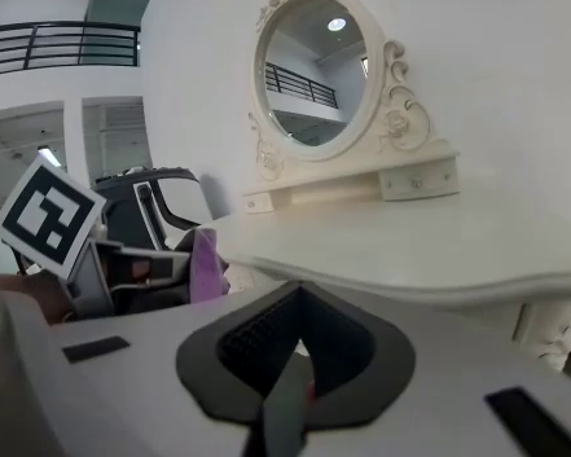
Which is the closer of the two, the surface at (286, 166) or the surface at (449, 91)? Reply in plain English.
The surface at (449, 91) is closer to the camera.
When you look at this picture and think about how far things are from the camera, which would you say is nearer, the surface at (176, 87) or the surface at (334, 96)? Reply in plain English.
The closer one is the surface at (334, 96).
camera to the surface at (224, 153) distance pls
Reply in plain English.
37.2 inches.
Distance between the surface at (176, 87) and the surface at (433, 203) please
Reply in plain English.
66.0 inches
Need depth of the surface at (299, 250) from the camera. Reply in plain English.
It's roughly 12.0 inches from the lens.
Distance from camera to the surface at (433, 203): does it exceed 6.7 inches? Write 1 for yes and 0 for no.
1
